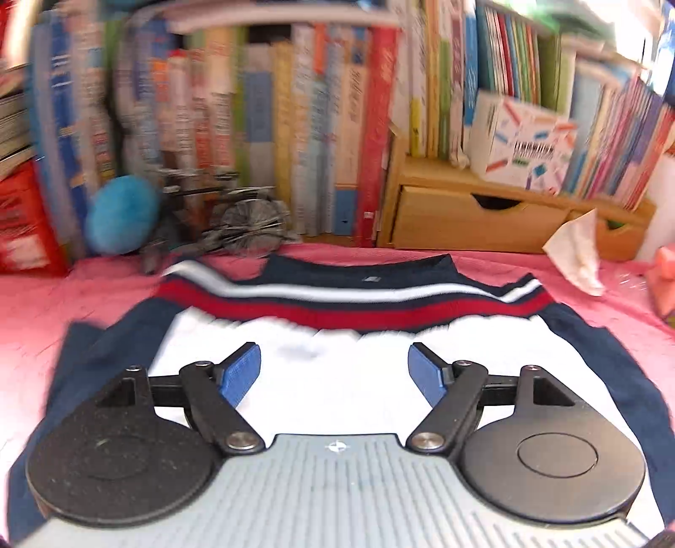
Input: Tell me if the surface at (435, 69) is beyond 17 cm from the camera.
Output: yes
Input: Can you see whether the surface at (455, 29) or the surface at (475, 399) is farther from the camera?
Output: surface at (455, 29)
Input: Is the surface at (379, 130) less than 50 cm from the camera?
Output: yes
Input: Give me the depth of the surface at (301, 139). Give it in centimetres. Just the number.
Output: 30.8
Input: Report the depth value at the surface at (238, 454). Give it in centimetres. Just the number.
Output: 5.8
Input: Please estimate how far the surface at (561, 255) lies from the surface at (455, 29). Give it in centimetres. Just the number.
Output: 29.6
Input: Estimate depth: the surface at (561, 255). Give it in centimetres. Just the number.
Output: 31.7
